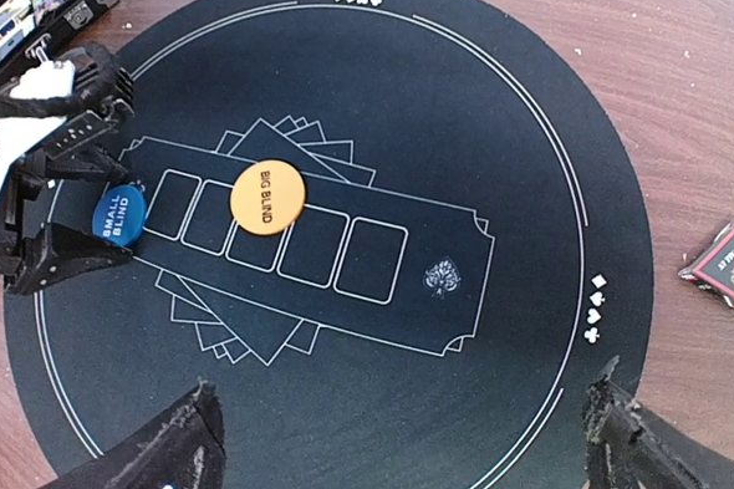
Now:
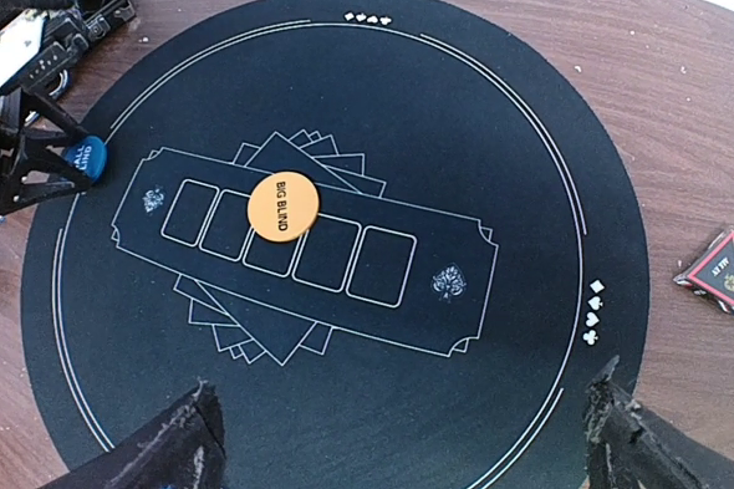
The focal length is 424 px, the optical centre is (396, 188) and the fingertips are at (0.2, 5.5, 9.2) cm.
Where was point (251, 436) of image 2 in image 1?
[237, 438]
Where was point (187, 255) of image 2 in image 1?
[168, 250]
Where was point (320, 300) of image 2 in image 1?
[306, 296]
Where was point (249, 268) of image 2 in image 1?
[232, 262]
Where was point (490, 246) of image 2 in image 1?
[486, 239]
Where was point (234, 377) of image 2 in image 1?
[218, 377]
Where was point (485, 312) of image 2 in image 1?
[481, 309]
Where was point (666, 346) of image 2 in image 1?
[670, 344]
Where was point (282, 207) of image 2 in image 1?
[267, 198]
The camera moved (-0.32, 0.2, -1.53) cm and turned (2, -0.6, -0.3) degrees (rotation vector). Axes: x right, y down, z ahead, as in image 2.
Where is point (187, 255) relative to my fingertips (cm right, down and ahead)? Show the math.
In image 1: (168, 250)
Lens distortion: too large to triangulate
Depth by eye ~ 26.0 cm
Right of the camera ~ -14.2 cm
Down from the camera ~ 4.6 cm
Offset = (right, down, depth) - fingertips = (-14.2, 4.6, 26.0) - (0.2, 5.5, 9.2) = (-14.4, -0.9, 16.8) cm
Between the fingers? no
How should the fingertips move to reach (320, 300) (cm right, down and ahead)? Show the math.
In image 1: (306, 296)
Lens distortion: small
Without the rotation = (306, 296) rotated by (-2, 0.6, 0.3) degrees = (309, 311)
Parallax in x = 309 - 320 = -11 px
Pixels from centre = 309 - 396 = -87 px
Depth = (focal length * move right - pixels from centre * move ahead) / parallax = (424 * (-0.32) - (-87) * (-1.53)) / (-11) = (-135.68 - 133.11) / (-11) = -268.79 / (-11) = 24.4 cm
Right of the camera ~ -4.6 cm
Down from the camera ~ 6.7 cm
Offset = (right, down, depth) - fingertips = (-4.6, 6.7, 24.4) - (0.2, 5.5, 9.2) = (-4.8, 1.2, 15.2) cm
Between the fingers? no
